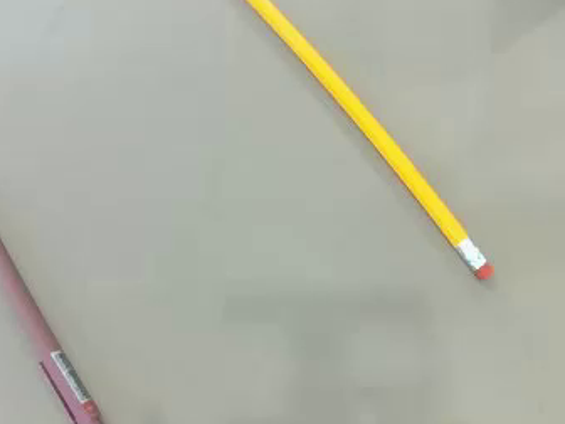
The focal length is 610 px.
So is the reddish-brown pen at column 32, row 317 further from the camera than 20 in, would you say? No
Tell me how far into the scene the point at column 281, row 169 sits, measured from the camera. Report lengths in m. The depth is 0.26 m.
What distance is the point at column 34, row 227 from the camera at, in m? Close to 0.27 m.
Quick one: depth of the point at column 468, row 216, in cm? Looks like 25 cm.
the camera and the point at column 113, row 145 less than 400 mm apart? Yes
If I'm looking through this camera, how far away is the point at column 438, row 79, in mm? 267 mm or so.
